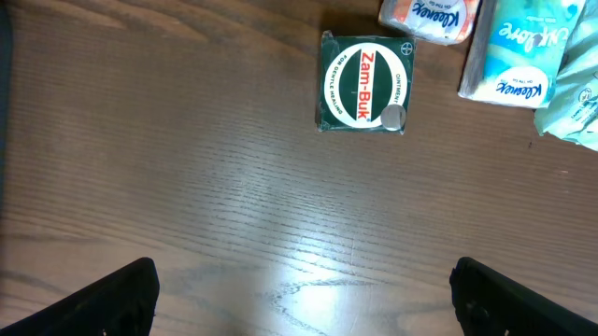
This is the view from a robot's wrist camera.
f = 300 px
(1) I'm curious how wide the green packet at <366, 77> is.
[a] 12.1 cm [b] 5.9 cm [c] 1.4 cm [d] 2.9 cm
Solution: b
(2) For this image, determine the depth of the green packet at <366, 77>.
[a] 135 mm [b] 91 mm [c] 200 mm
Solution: c
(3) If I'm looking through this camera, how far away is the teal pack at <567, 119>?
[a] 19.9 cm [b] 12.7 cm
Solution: a
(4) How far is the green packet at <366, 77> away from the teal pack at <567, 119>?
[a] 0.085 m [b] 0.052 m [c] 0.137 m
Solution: c
